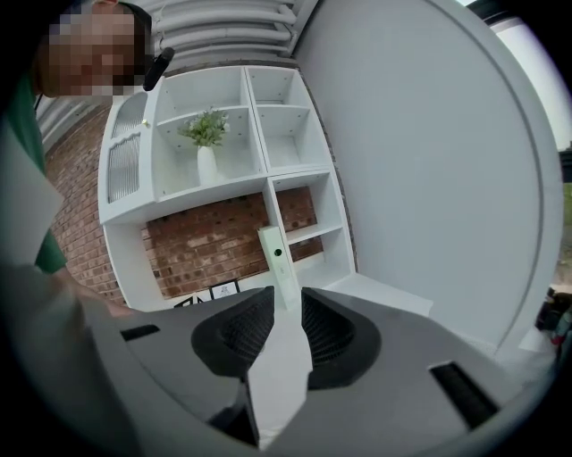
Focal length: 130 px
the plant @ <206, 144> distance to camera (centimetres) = 44.6
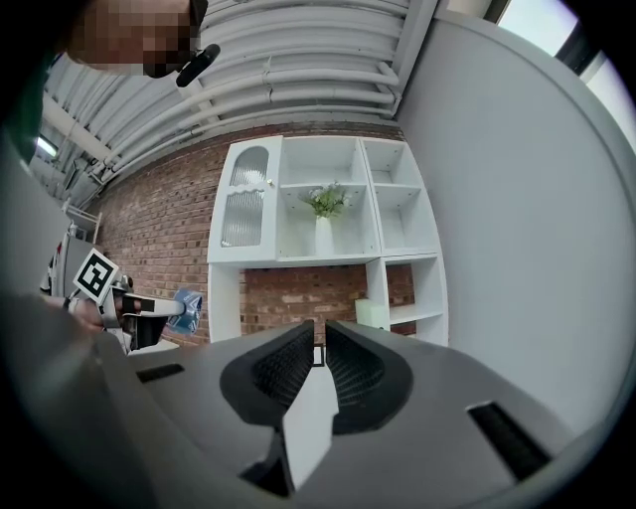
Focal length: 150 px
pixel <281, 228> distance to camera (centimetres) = 65.9
